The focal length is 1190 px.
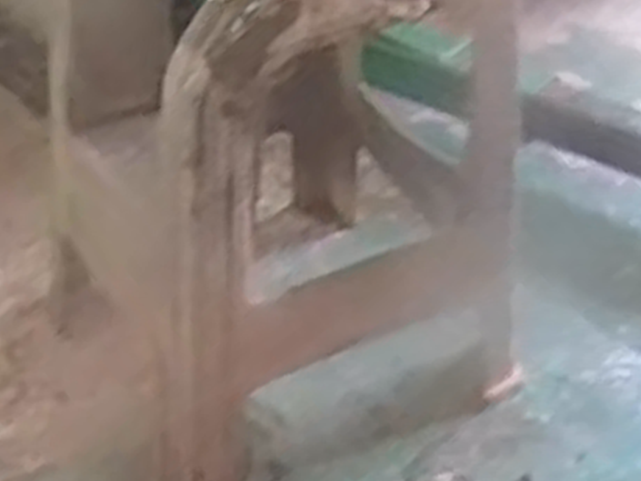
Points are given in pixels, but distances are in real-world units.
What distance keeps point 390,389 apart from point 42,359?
44.0 cm

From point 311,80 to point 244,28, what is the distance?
567 mm

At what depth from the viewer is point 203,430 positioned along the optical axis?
1230mm

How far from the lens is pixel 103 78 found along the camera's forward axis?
4.234 ft

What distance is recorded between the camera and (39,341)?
4.942ft

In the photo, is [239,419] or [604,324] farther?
[604,324]

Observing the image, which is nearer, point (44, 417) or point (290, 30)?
point (290, 30)

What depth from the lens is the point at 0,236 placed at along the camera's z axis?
1.657 metres

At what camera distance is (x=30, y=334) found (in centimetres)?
151.3

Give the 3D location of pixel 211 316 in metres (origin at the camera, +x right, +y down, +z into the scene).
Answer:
(-0.107, 0.074, 1.171)

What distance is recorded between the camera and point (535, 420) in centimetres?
135.1

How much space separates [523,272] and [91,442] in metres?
0.582

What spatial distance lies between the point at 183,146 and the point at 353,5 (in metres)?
0.199

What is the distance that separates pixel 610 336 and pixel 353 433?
14.22 inches

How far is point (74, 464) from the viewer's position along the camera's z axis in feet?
4.346

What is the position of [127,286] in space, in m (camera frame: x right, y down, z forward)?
(-0.235, 0.056, 1.444)

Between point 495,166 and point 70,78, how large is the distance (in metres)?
0.470

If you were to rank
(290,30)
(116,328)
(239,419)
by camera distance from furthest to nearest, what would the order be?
(116,328) > (239,419) > (290,30)

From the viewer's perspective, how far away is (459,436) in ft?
4.365

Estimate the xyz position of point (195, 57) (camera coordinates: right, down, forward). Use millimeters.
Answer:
(-110, -161, 1035)

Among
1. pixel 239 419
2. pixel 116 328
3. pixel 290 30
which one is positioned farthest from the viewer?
pixel 116 328

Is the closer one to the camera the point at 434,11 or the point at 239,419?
the point at 434,11

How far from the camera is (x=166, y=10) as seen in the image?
1267 mm
